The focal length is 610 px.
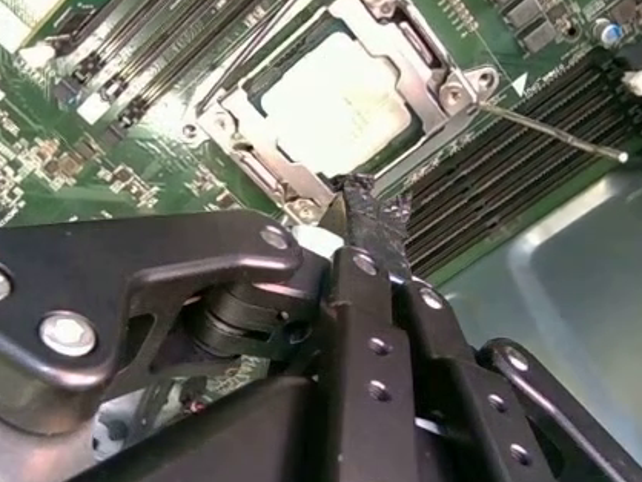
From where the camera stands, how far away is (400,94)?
8.52 inches

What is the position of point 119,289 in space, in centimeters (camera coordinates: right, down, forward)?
(-2.7, 0.7, 8.1)

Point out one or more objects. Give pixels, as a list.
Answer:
- thin wire lever (569, 137)

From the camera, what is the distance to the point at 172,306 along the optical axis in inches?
3.77

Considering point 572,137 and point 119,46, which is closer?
point 119,46

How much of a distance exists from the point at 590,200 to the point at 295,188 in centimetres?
11.7

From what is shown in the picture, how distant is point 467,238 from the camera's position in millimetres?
252

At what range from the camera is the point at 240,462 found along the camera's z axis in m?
0.069

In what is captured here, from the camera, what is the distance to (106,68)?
0.690 feet

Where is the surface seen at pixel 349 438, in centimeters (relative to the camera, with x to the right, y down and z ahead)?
(0.3, 2.3, 7.0)

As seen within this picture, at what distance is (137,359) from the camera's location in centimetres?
9.4

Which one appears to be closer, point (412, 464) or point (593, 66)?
point (412, 464)

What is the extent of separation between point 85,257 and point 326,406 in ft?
0.127

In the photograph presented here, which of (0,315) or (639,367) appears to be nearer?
(0,315)

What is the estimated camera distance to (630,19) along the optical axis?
0.212m

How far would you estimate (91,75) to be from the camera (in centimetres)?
20.5
